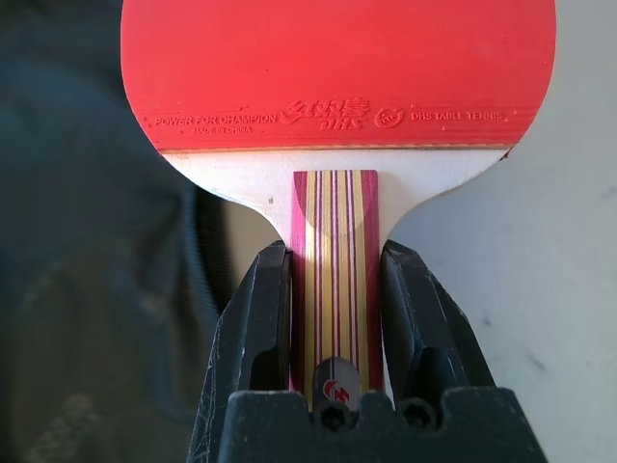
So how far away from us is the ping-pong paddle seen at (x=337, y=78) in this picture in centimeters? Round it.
Around 12 centimeters.

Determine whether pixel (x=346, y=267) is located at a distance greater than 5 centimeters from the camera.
yes

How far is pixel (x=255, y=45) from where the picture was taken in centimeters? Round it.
It's about 12 centimeters away.

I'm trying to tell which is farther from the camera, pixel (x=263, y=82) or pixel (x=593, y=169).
Pixel (x=593, y=169) is more distant.

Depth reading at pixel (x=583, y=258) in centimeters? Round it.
16 centimeters, roughly.

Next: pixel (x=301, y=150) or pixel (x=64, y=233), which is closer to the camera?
Pretty sure it's pixel (x=301, y=150).

